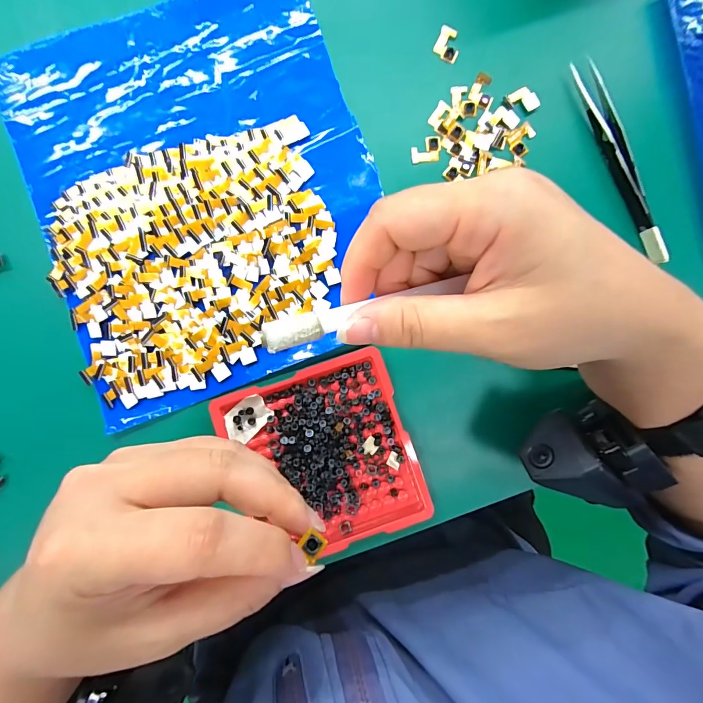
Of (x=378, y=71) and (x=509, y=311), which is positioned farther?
(x=378, y=71)

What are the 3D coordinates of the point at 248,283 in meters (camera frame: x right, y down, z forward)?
(-0.060, -0.040, 0.218)

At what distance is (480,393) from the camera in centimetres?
22.3

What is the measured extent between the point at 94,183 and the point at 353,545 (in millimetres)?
256

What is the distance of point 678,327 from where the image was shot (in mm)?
128

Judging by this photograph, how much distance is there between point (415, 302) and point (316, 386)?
103 mm

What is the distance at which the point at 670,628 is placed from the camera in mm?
171

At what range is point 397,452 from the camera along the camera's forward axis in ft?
0.698

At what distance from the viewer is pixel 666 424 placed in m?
0.157

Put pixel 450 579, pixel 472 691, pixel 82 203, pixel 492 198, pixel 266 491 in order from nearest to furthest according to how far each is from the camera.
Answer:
pixel 492 198
pixel 266 491
pixel 472 691
pixel 82 203
pixel 450 579

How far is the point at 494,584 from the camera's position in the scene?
0.792 feet

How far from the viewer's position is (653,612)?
180mm

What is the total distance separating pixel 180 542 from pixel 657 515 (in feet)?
0.812

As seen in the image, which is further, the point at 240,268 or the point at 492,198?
the point at 240,268

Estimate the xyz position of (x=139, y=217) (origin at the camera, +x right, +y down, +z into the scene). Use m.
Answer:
(-0.124, -0.078, 0.216)

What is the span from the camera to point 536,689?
0.175 metres

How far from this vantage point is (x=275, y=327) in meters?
0.130

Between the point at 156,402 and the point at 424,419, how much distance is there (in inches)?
6.15

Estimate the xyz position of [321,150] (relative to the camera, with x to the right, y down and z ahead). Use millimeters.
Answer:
(-18, -120, 222)

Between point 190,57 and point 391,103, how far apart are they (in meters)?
0.124

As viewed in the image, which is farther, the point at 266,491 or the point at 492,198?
the point at 266,491

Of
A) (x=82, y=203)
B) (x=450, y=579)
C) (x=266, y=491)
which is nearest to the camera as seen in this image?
(x=266, y=491)

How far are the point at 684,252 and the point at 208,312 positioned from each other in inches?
11.62
